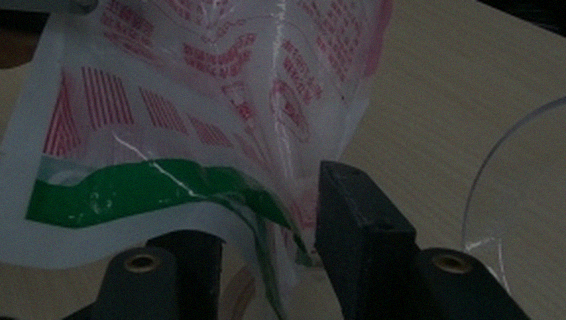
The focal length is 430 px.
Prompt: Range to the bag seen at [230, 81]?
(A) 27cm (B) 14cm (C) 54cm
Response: (B) 14cm

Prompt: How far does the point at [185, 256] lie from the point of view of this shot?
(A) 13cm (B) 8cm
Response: (B) 8cm

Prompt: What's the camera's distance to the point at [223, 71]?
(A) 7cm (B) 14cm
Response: (B) 14cm

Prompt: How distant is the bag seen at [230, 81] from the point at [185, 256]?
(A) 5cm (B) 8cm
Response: (B) 8cm

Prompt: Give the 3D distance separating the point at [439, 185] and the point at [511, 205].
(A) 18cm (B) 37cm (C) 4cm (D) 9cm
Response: (A) 18cm

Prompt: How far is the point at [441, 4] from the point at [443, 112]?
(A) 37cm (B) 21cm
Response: (B) 21cm

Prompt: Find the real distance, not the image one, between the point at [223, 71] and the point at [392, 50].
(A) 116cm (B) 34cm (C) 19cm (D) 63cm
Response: (B) 34cm

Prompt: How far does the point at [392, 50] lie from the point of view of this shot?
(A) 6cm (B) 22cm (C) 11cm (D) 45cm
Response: (D) 45cm

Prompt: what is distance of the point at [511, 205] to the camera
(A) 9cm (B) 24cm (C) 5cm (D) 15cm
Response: (D) 15cm

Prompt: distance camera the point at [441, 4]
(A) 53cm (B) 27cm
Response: (A) 53cm

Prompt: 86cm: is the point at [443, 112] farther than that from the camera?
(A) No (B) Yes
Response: (A) No

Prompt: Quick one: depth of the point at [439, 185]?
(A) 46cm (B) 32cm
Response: (B) 32cm

